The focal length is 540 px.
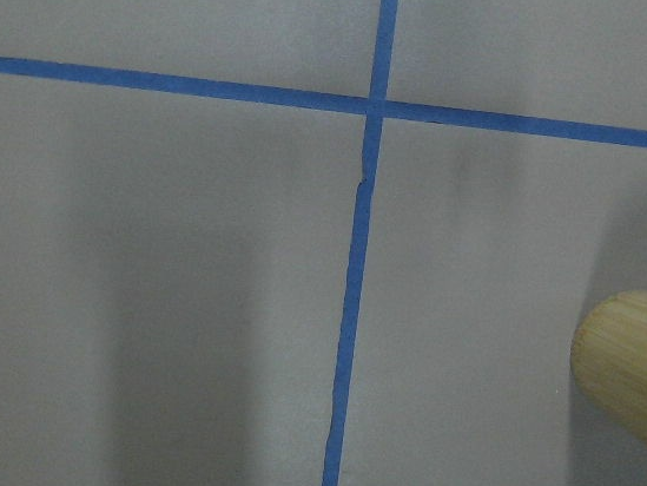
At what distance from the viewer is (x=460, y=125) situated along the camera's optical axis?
1.068 ft

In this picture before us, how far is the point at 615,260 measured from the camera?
12.96 inches

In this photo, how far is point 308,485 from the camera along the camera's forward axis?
0.341 metres

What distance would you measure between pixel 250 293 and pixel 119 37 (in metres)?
0.170

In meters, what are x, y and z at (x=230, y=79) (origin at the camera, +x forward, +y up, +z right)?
(0.326, 0.097, -0.055)

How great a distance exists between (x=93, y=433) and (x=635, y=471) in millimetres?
341

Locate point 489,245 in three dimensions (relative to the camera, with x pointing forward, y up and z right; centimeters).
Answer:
(33.0, -0.2, 10.1)

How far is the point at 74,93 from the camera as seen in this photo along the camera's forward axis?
12.90 inches

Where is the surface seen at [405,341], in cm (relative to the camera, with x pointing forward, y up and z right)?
(33.5, -6.1, 5.1)

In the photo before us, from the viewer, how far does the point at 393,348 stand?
335 millimetres

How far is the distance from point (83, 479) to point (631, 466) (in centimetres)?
34.5

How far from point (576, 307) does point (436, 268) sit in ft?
0.294

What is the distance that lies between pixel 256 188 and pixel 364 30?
4.46 inches

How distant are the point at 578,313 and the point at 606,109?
0.124 metres

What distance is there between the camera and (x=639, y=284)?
330mm

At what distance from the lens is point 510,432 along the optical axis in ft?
1.106

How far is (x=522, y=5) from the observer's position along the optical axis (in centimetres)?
32.1

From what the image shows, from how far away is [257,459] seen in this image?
34.1 cm
